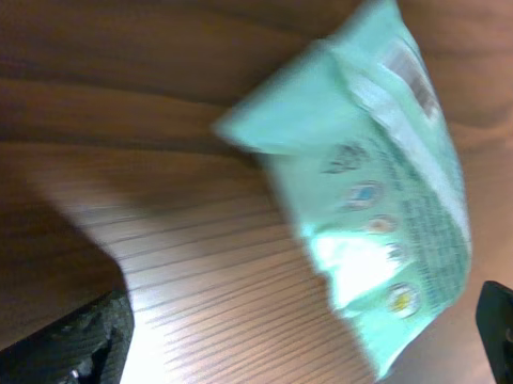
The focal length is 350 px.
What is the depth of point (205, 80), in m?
0.099
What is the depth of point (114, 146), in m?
0.089
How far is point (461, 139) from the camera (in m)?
0.180
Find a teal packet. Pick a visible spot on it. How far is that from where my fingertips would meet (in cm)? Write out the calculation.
Where the fingertips would meet: at (296, 317), depth ~ 9.5 cm
Teal packet: at (341, 122), depth ~ 10.5 cm
Ahead = object depth - fingertip depth = 10.5 - 9.5 = 1.0 cm
Right of the fingertips ~ 1.4 cm
Down from the fingertips ~ -5.6 cm
Straight-line distance = sqrt(ahead**2 + right**2 + down**2) = sqrt(1.0**2 + 1.4**2 + (-5.6)**2) = 5.9 cm
